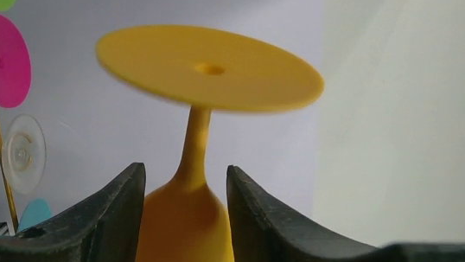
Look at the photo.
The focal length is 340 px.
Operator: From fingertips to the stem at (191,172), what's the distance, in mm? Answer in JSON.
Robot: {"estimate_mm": 17}
